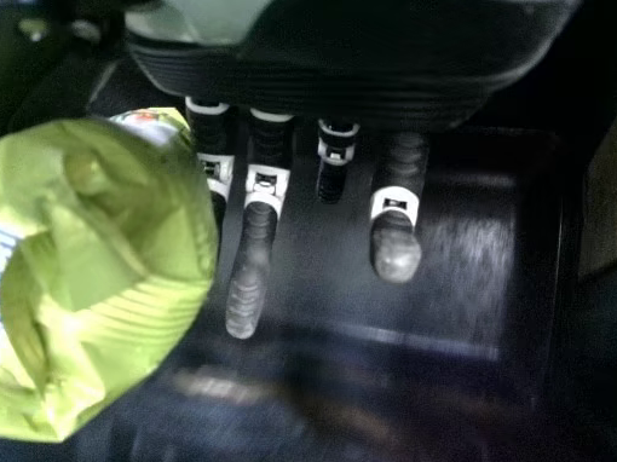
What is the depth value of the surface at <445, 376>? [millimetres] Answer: 303 mm
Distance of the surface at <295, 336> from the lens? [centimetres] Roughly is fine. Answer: 35 cm
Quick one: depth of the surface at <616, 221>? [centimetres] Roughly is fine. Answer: 15 cm
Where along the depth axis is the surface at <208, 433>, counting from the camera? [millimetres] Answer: 149 mm
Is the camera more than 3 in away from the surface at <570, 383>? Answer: yep
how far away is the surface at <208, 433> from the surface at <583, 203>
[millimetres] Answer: 214 mm
